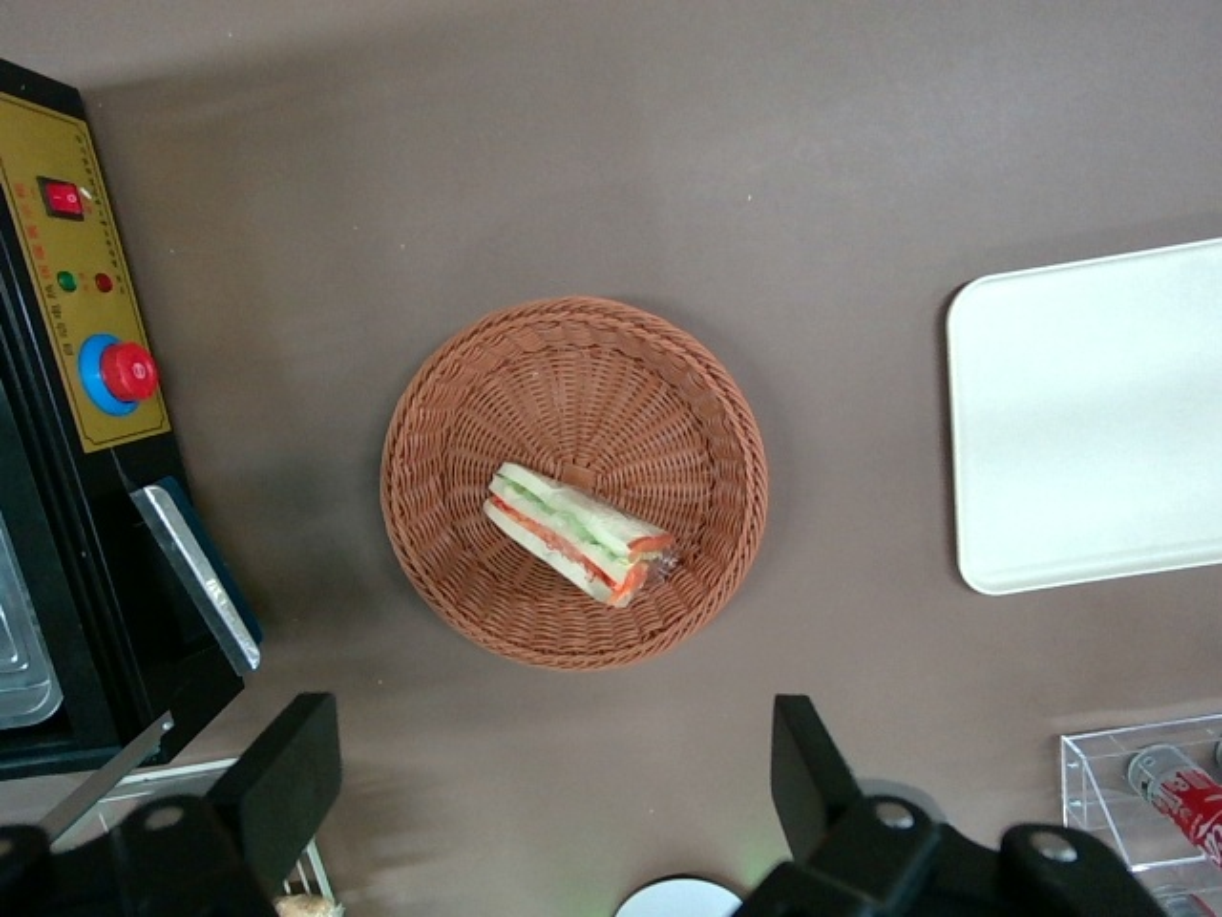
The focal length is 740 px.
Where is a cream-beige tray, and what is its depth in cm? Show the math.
Location: (1098, 411)
Edges: (1081, 261), (1097, 580)
Size in pixels = sqrt((1097 - 1081)**2 + (580 - 261)**2) = 319 px
Real size ~ 26.6 cm
Depth = focal length * real size / size in pixels = 740 * 26.6 / 319 = 61.7 cm
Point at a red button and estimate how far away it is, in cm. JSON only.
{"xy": [102, 283], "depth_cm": 52.9}
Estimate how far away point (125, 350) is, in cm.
52.3
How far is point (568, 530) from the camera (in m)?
0.528
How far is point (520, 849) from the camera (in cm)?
70.9
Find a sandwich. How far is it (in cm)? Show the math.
Location: (575, 533)
Edges: (559, 571), (593, 499)
Size in pixels = sqrt((593 - 559)**2 + (571 - 499)**2) = 80 px
Real size ~ 5.8 cm
Depth = focal length * real size / size in pixels = 740 * 5.8 / 80 = 53.6 cm
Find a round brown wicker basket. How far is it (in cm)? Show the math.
Location: (478, 421)
Edges: (388, 530), (761, 437)
Size in pixels = sqrt((761 - 388)**2 + (530 - 437)**2) = 384 px
Real size ~ 29.0 cm
Depth = focal length * real size / size in pixels = 740 * 29.0 / 384 = 55.9 cm
